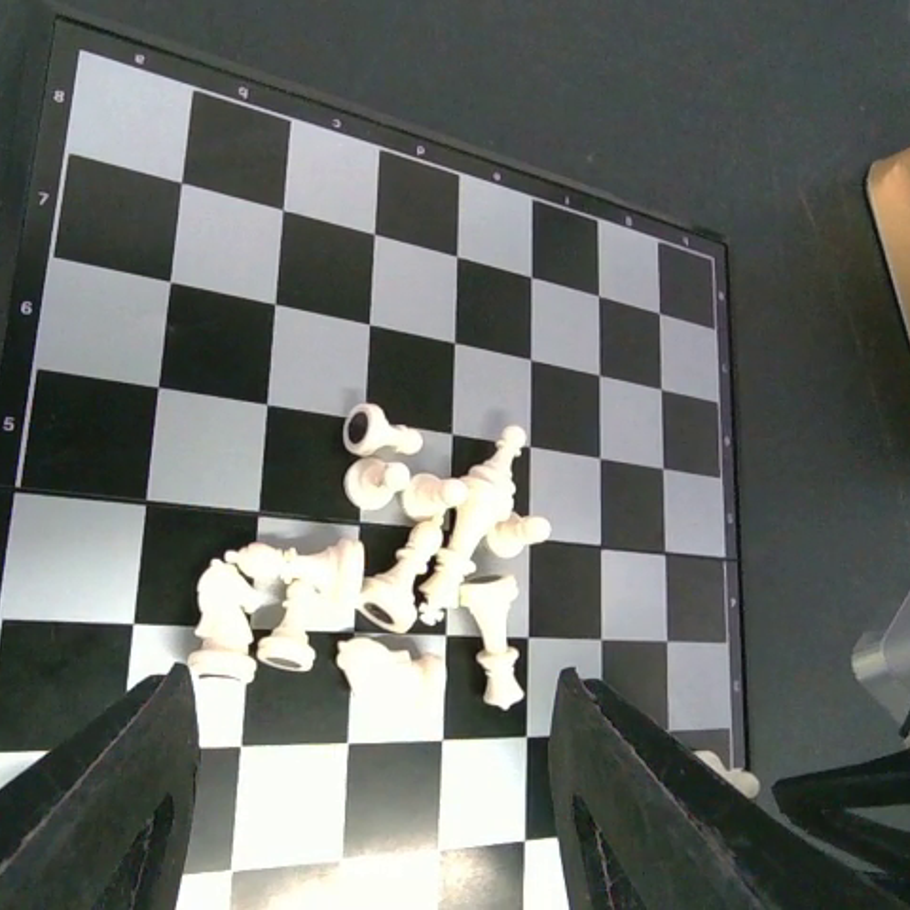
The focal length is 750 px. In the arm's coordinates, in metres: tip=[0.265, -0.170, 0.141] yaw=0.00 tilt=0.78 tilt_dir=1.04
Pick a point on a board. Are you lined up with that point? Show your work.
Board: pixel (241, 256)
Spot straight below the gripper: (183, 661)
Gap right in the picture ≈ 0.010 m
Gap up in the picture ≈ 0.118 m
Picture right, in the arm's axes = (cos(yaw), sin(yaw)) = (cos(0.00), sin(0.00)) = (1.000, 0.000)
Picture up, in the arm's axes = (-sin(yaw), cos(yaw)) = (0.000, 1.000)
Move = gap right × picture right + gap up × picture up = 0.010 × (1.000, 0.000) + 0.118 × (0.000, 1.000) = (0.010, 0.118) m
New position = tip + move = (0.265, -0.170) + (0.010, 0.118) = (0.275, -0.052) m
Length of the move = √(0.010² + 0.118²) = 0.118 m
Lined up (within 0.02 m)? 0.118 ≥ 0.02, so no
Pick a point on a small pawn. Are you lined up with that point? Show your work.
Small pawn: pixel (510, 535)
Spot straight below the gripper: (183, 661)
Gap right in the picture ≈ 0.101 m
Gap up in the picture ≈ 0.038 m
Picture right, in the arm's axes = (cos(yaw), sin(yaw)) = (cos(0.00), sin(0.00)) = (1.000, 0.000)
Picture up, in the arm's axes = (-sin(yaw), cos(yaw)) = (0.000, 1.000)
Move = gap right × picture right + gap up × picture up = 0.101 × (1.000, 0.000) + 0.038 × (0.000, 1.000) = (0.101, 0.038) m
New position = tip + move = (0.265, -0.170) + (0.101, 0.038) = (0.366, -0.132) m
Length of the move = √(0.101² + 0.038²) = 0.108 m
Lined up (within 0.02 m)? 0.108 ≥ 0.02, so no
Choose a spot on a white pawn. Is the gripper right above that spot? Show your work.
White pawn: pixel (372, 478)
Spot straight below the gripper: (183, 661)
Gap right in the picture ≈ 0.050 m
Gap up in the picture ≈ 0.052 m
Picture right, in the arm's axes = (cos(yaw), sin(yaw)) = (cos(0.00), sin(0.00)) = (1.000, 0.000)
Picture up, in the arm's axes = (-sin(yaw), cos(yaw)) = (0.000, 1.000)
Move = gap right × picture right + gap up × picture up = 0.050 × (1.000, 0.000) + 0.052 × (0.000, 1.000) = (0.050, 0.052) m
New position = tip + move = (0.265, -0.170) + (0.050, 0.052) = (0.315, -0.118) m
Length of the move = √(0.050² + 0.052²) = 0.072 m
Lined up (within 0.02 m)? 0.072 ≥ 0.02, so no
